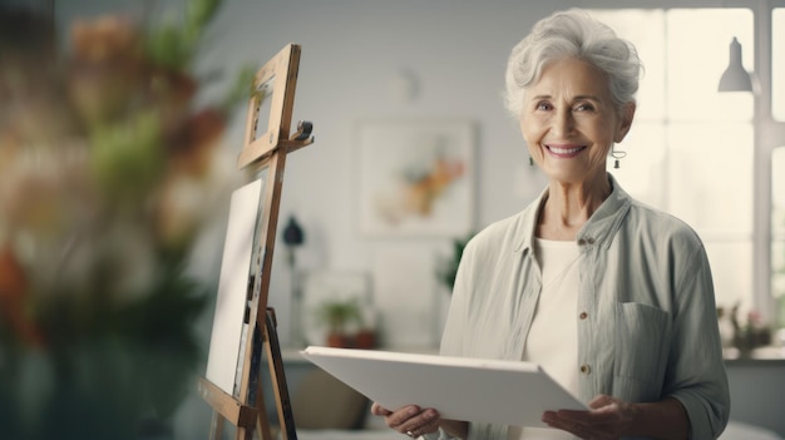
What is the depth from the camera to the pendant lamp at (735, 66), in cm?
424.2
